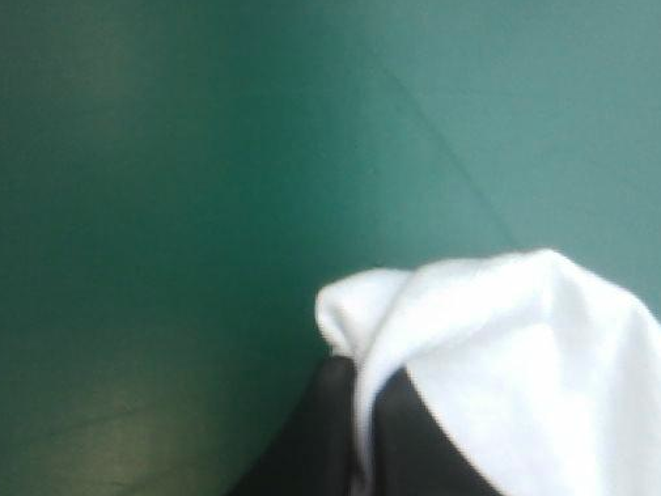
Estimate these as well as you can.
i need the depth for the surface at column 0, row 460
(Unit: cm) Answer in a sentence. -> The surface at column 0, row 460 is at a depth of 19.2 cm.
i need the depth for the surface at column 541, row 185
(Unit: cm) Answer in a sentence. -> The surface at column 541, row 185 is at a depth of 18.3 cm.
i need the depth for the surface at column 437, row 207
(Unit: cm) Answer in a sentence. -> The surface at column 437, row 207 is at a depth of 18.6 cm.
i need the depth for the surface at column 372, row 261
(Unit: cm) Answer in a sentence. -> The surface at column 372, row 261 is at a depth of 18.6 cm.
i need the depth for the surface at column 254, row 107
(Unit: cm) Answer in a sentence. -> The surface at column 254, row 107 is at a depth of 19.8 cm.
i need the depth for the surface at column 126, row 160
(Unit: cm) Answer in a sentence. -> The surface at column 126, row 160 is at a depth of 20.0 cm.
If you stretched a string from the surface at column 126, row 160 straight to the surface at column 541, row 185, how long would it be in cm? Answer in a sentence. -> The surface at column 541, row 185 lies at a distance from the surface at column 126, row 160 of about 12.4 cm.
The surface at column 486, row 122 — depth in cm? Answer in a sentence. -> The estimated depth of the surface at column 486, row 122 from the camera is 18.8 cm.
